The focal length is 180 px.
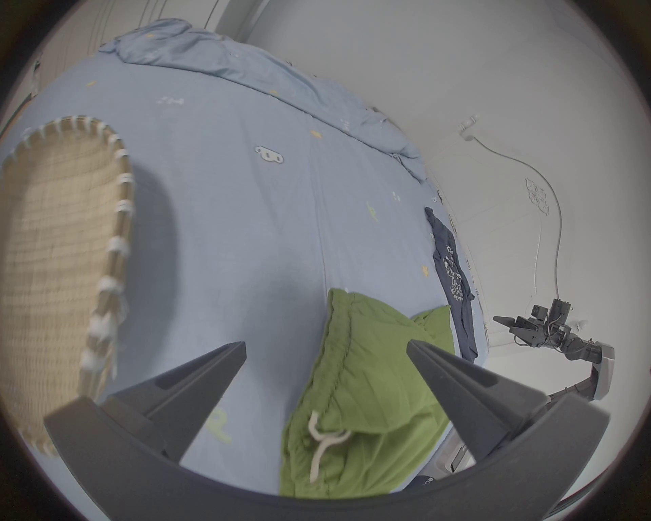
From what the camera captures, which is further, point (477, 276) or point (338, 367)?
point (477, 276)

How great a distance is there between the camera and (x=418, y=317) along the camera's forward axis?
0.316 metres

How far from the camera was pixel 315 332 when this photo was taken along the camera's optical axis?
195 mm

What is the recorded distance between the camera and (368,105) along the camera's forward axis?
3.852 feet

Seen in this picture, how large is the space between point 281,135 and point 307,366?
0.390m

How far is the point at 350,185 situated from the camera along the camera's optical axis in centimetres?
36.6

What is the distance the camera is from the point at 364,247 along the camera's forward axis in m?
0.309

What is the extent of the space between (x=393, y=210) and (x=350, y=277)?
0.292 meters

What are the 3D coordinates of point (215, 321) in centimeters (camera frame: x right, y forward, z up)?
(-10.2, 14.0, -5.6)

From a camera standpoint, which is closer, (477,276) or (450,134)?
(477,276)

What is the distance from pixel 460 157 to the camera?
2.927 ft

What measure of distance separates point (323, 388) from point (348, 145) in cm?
55.8

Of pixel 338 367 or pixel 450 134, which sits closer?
pixel 338 367

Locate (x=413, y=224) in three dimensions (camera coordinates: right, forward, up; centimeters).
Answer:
(27.1, 50.8, 11.2)

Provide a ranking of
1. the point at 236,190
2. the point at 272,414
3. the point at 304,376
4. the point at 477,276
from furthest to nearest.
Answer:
the point at 477,276 > the point at 236,190 > the point at 304,376 > the point at 272,414

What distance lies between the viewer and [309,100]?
1.328 feet

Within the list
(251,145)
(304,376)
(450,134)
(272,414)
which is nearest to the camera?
(272,414)

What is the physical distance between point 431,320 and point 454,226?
882mm

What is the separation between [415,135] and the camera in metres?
1.282

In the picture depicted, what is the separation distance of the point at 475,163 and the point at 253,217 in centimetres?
132.0

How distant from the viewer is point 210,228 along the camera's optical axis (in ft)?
0.543

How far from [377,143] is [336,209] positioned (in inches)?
19.39

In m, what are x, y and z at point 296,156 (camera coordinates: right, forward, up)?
(-0.056, 0.298, 0.195)
